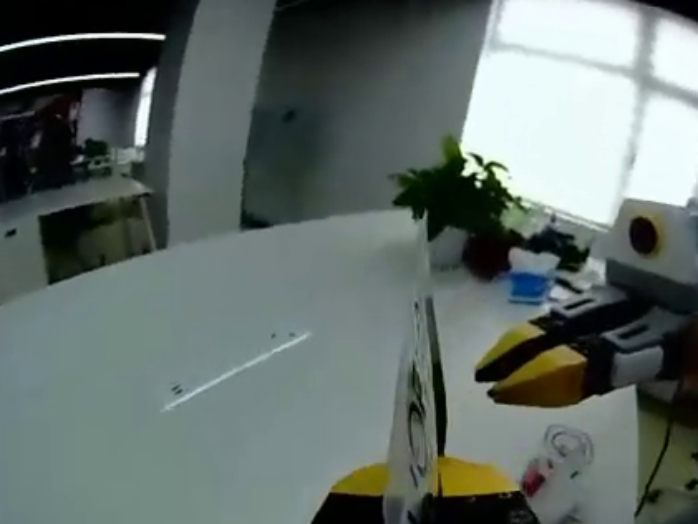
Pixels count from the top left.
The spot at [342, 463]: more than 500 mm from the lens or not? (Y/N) N.
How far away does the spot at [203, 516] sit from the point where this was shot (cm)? 26 cm.
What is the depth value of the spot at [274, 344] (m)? 0.56 m.
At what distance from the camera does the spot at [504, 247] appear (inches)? 39 in.
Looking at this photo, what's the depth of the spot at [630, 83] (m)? 1.54 m.
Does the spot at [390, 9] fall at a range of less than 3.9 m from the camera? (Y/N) Y.
